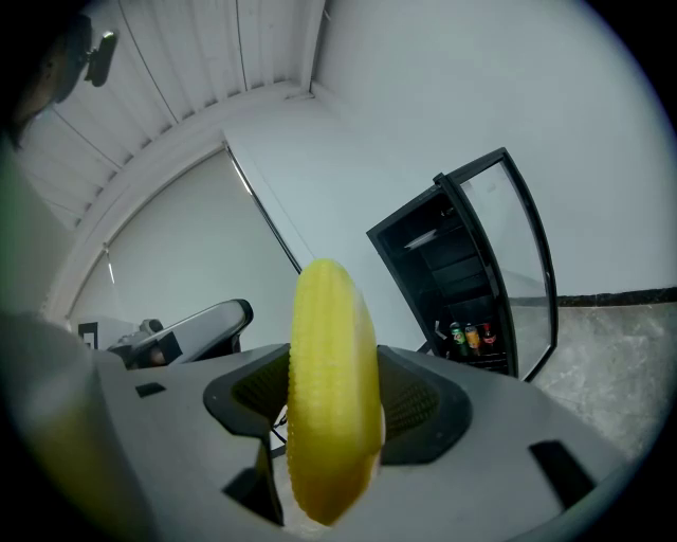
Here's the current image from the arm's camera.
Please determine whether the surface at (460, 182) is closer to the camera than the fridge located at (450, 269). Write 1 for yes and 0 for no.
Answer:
1
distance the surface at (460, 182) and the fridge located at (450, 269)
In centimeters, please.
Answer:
Approx. 58.4 centimeters
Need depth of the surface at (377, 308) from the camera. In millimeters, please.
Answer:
Approx. 1095 millimeters
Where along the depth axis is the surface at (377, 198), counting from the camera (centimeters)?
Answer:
Approx. 118.1 centimeters
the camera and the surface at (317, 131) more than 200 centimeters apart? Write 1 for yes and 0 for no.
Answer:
0
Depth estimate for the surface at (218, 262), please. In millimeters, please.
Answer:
Approx. 1090 millimeters
